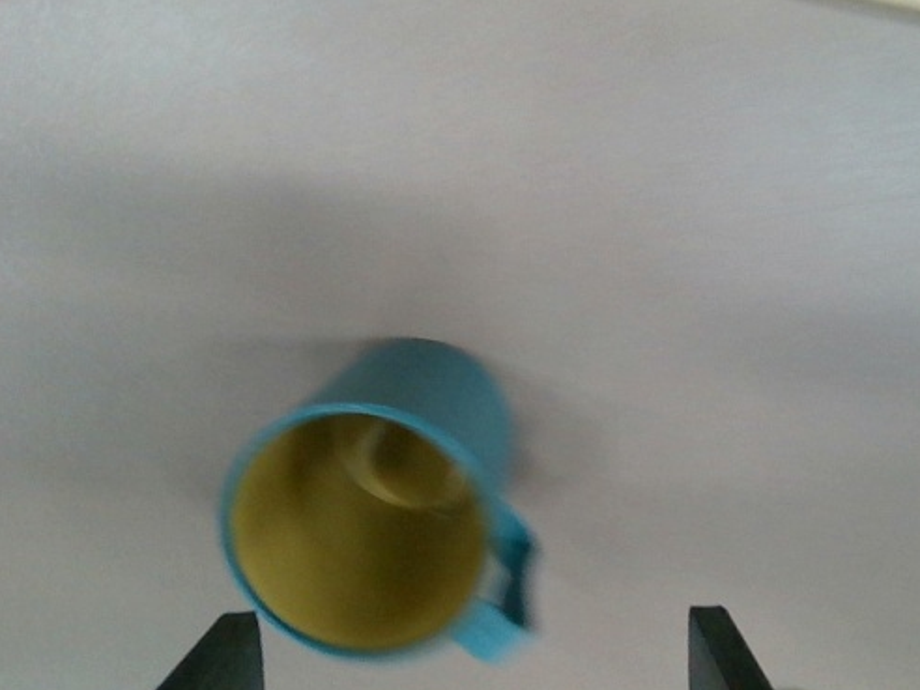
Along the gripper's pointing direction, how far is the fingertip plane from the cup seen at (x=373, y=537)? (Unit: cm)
11.9 cm
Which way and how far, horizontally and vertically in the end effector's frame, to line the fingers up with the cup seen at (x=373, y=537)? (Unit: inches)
left: 1.9 in and down: 1.0 in
